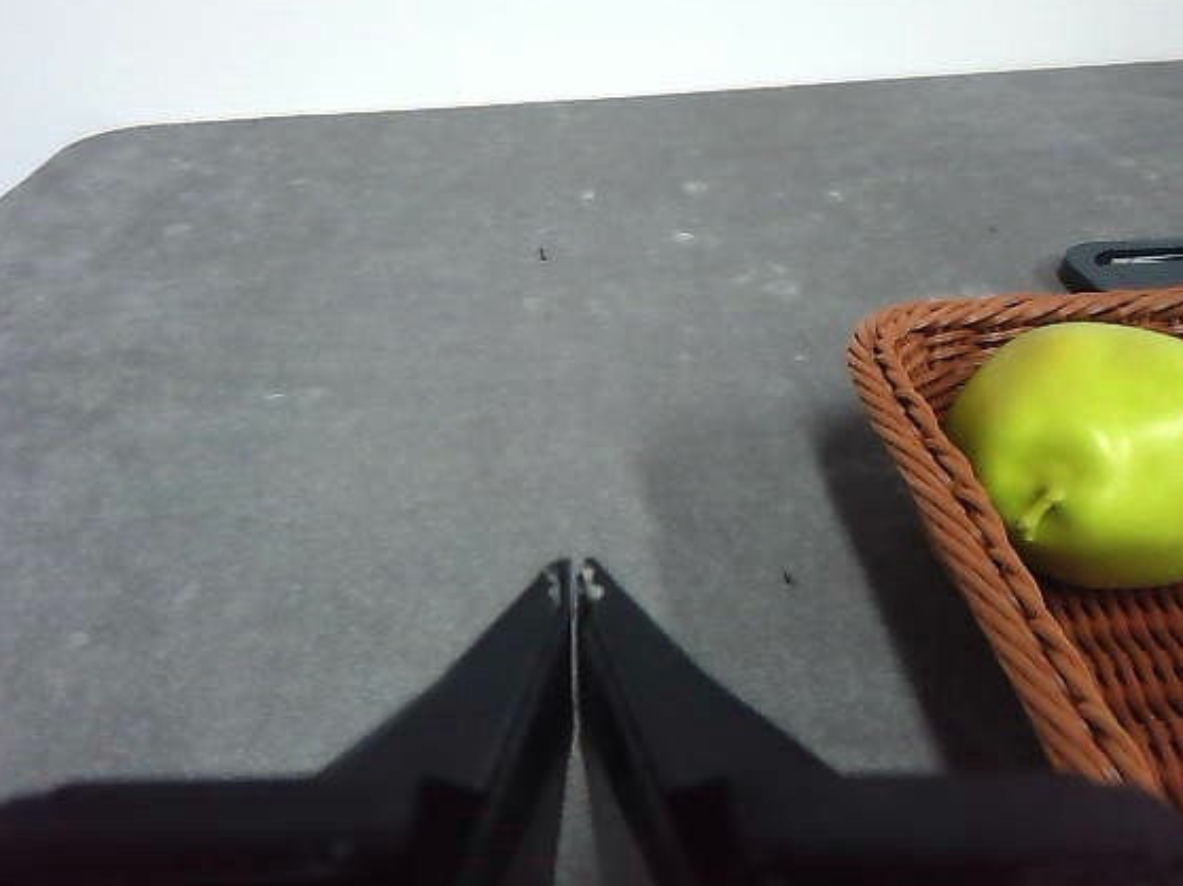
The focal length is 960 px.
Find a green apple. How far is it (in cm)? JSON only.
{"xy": [1092, 427], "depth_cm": 23.2}
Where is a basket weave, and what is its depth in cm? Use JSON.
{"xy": [1120, 672], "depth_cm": 24.7}
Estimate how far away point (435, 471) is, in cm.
35.4
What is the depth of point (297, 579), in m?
0.31
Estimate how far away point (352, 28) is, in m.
0.69
